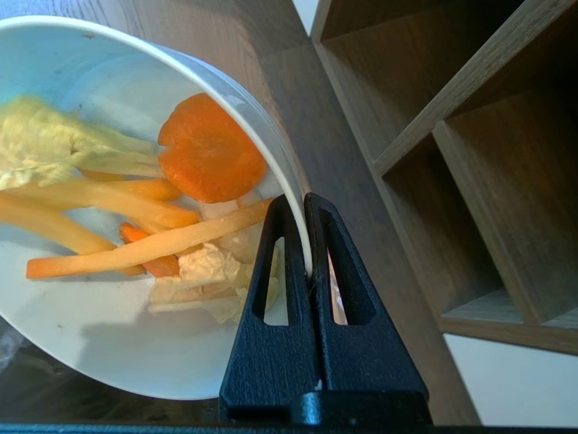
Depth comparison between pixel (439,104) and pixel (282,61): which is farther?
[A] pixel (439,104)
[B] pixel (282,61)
[B]
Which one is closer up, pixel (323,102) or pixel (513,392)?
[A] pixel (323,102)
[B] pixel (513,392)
[B]
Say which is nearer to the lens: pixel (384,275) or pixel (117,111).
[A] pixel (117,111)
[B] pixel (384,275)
[A]
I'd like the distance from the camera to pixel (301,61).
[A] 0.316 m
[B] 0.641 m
[B]
